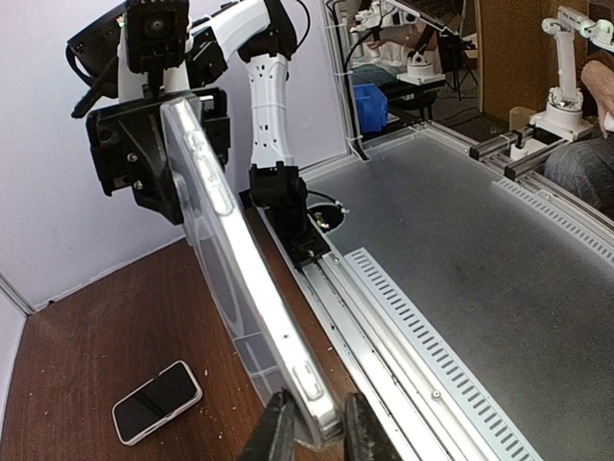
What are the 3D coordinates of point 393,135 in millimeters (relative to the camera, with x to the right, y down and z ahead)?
(220, -293, 860)

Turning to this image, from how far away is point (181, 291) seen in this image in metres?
0.567

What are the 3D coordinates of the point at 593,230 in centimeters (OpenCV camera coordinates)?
(51.5, -1.7, 44.7)

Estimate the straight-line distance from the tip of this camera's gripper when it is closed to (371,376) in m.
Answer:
0.315

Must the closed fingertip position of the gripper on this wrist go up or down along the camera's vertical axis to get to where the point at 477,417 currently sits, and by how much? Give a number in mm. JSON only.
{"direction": "down", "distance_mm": 150}

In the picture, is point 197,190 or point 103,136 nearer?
point 197,190

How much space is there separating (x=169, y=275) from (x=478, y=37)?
3.054 metres

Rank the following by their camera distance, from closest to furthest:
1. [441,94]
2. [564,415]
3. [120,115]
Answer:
[120,115] < [564,415] < [441,94]

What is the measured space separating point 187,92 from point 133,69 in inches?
1.85

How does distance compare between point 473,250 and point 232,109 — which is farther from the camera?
point 232,109

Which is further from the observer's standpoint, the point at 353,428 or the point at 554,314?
the point at 554,314

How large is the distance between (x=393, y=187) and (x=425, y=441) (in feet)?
1.643

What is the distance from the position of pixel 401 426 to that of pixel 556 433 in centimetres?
19.0

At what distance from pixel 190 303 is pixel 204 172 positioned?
0.490 meters

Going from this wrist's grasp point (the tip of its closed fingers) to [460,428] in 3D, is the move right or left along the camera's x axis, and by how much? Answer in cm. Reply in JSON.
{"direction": "right", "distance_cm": 16.3}

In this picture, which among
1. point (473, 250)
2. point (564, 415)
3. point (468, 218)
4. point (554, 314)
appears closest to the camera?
point (564, 415)

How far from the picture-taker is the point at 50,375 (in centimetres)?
45.8

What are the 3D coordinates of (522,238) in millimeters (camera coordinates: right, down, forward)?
(357, -3, 481)

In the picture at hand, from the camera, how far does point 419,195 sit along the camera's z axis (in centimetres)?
62.8

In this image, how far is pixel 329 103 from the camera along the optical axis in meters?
0.723

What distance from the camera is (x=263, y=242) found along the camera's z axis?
624 millimetres

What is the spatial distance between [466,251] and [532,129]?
0.527 m

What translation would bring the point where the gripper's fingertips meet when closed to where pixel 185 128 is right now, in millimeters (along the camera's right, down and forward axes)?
(-52, -96, 20)

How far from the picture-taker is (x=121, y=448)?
1.120 feet

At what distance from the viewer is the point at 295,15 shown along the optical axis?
1.887 feet

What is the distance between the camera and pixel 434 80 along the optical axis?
115.0cm

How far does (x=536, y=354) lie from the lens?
0.332 m
